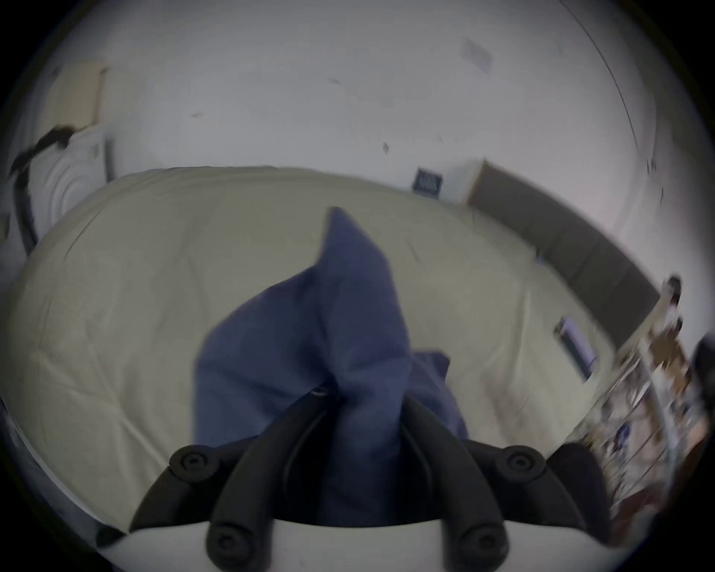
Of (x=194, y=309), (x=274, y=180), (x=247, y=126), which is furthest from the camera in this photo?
(x=247, y=126)

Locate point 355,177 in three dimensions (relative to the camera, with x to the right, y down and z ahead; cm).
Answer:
(-0.8, -32.4, 57.3)

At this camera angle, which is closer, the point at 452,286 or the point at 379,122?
the point at 452,286

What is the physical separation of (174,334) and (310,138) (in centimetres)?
100.4

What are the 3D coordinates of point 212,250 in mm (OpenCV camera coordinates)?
(-201, -50, 245)

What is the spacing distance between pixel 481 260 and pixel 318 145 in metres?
0.91

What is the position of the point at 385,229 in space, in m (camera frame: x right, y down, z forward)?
(0.046, -0.096, 0.348)

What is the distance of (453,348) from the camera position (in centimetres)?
19.7

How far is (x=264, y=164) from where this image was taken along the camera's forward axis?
2.020 feet

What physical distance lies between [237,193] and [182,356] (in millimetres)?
396

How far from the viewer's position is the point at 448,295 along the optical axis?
25.4 centimetres

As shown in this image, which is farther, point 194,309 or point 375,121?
point 375,121

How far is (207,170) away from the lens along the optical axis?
1.817 ft

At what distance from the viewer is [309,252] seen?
272 mm

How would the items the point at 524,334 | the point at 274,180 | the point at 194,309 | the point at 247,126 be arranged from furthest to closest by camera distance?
the point at 247,126, the point at 274,180, the point at 524,334, the point at 194,309

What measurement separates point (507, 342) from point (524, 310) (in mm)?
93

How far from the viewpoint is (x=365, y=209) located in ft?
1.31

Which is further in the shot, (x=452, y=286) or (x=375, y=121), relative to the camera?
(x=375, y=121)

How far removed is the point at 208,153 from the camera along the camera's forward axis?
0.72 m

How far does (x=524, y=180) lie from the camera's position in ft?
2.12

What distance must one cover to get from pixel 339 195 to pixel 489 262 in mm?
337

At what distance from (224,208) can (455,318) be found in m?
0.43

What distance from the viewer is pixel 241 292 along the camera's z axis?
205mm
